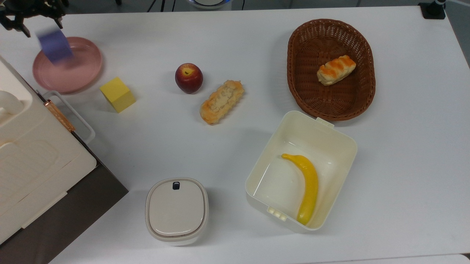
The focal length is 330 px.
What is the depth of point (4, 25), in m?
0.776
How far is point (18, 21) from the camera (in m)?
0.775
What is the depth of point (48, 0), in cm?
76.7
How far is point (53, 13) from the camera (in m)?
0.811
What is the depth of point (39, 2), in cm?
75.6
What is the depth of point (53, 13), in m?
0.803
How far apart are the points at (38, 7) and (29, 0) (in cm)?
4.7
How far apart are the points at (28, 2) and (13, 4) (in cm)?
2.9
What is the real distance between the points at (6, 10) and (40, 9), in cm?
6.9
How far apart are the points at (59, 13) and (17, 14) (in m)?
0.088
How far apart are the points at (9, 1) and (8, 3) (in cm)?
1.1
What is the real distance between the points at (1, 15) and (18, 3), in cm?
7.9
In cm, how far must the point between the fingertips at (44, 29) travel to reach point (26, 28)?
4.0
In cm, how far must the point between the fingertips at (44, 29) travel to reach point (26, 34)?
4.3
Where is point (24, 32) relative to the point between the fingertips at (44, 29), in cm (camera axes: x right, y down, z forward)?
-3.3, 1.6, -3.1
